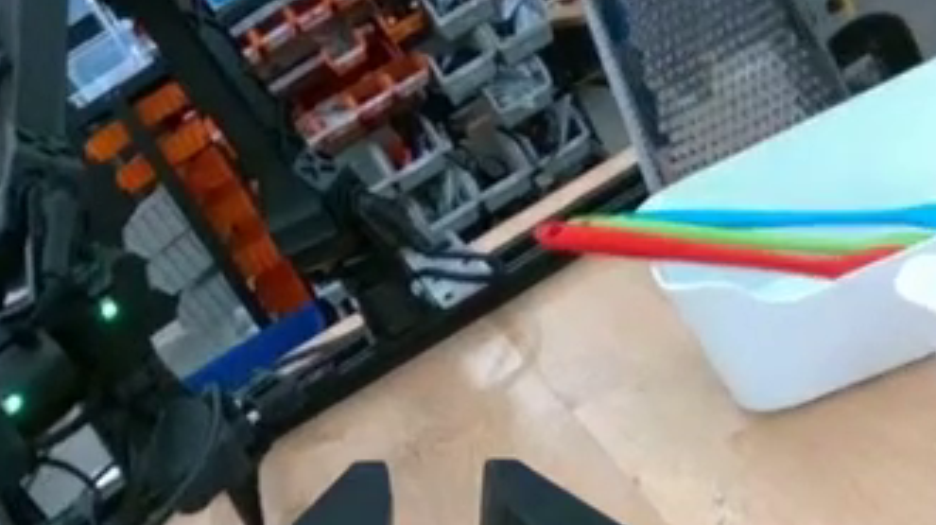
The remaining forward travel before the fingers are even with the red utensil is 36.0 cm.
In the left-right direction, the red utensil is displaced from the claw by 10.4 cm to the right.
